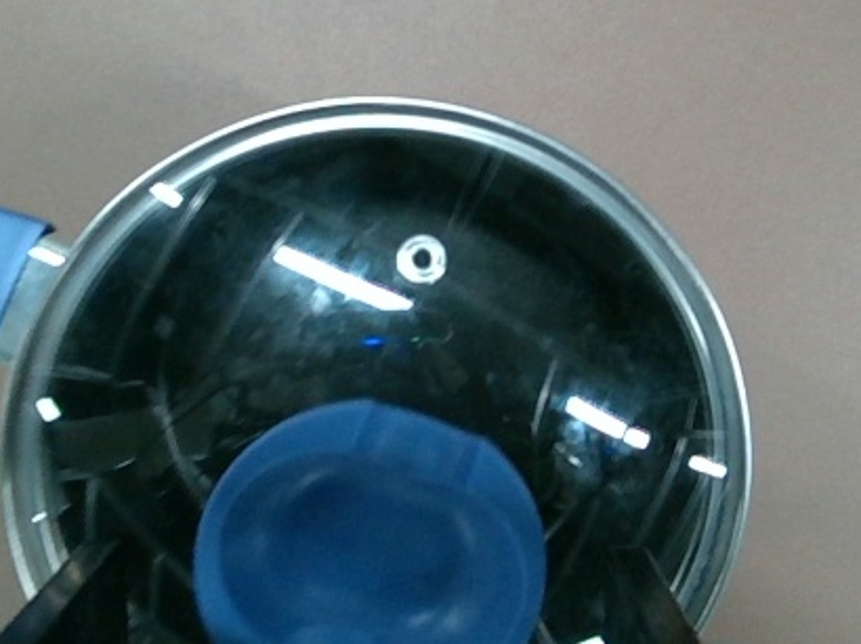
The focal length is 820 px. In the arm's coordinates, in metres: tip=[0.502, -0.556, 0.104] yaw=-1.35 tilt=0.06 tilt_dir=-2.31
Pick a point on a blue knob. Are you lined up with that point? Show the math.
Blue knob: at (372, 561)
Going straight down, the gripper lands at: (369, 561)
Error right in the picture: about 0.001 m
Error up in the picture: about 0.007 m
Picture right, in the arm's axes = (cos(yaw), sin(yaw)) = (cos(-1.35), sin(-1.35)) = (0.219, -0.976)
Picture up, in the arm's axes = (-sin(yaw), cos(yaw)) = (0.976, 0.219)
Move = error right * picture right + error up * picture up = 0.001 * (0.219, -0.976) + 0.007 * (0.976, 0.219) = (0.007, 0.001) m
New position = tip + move = (0.502, -0.556) + (0.007, 0.001) = (0.509, -0.555) m
Distance to move = sqrt(0.007^2 + 0.001^2) = 0.007 m
Lined up (within 0.02 m)? 0.007 < 0.02, so yes
